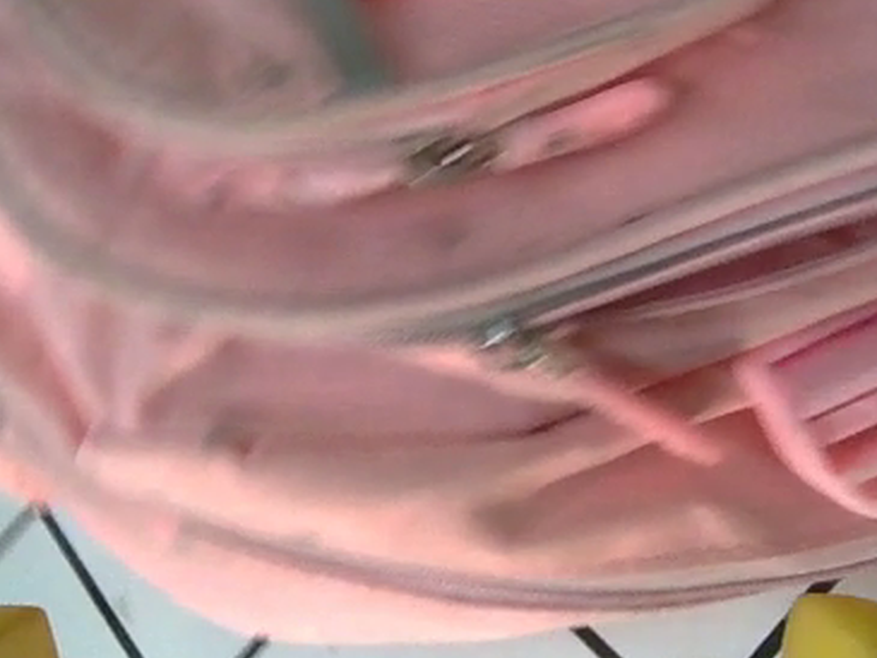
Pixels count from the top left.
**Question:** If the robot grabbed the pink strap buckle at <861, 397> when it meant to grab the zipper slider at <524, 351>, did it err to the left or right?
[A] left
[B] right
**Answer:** B

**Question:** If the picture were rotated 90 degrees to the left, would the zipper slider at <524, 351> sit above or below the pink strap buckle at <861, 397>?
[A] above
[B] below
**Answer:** B

